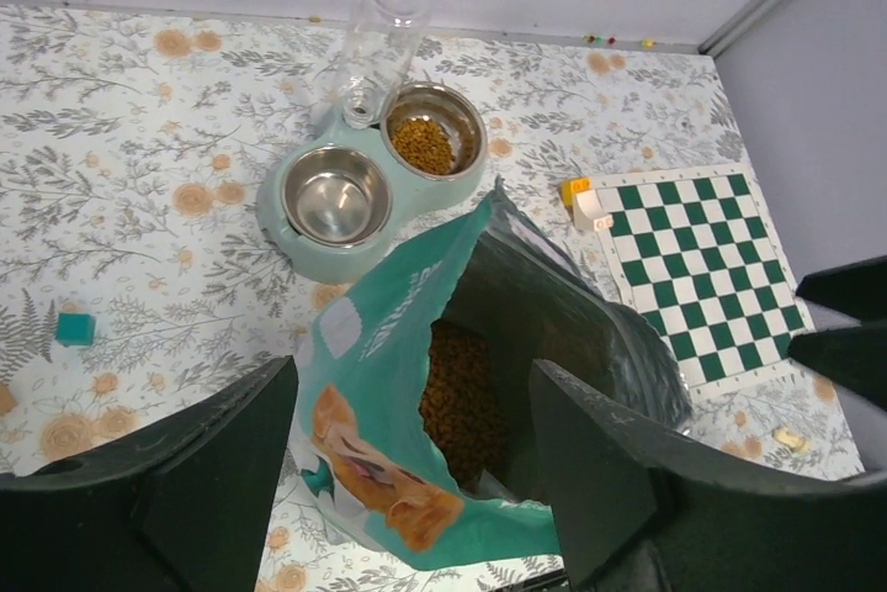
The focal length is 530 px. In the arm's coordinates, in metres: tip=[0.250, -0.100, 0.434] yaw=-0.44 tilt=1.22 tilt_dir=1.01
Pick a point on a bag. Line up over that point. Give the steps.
Bag: at (534, 299)
Spot straight below the gripper: (287, 449)
Error right in the image ≈ 0.094 m
Error up in the image ≈ 0.060 m
Image right, in the arm's axes = (cos(yaw), sin(yaw)) = (cos(-0.44), sin(-0.44)) = (0.905, -0.426)
Image up, in the arm's axes = (-sin(yaw), cos(yaw)) = (0.426, 0.905)
Move = error right · image right + error up · image up = 0.094 · (0.905, -0.426) + 0.060 · (0.426, 0.905) = (0.111, 0.014) m
Goal = tip + move = (0.250, -0.100) + (0.111, 0.014) = (0.361, -0.086) m
Length of the move = √(0.111² + 0.014²) = 0.112 m
Lined up already (within 0.02 m)? 0.112 ≥ 0.02, so no
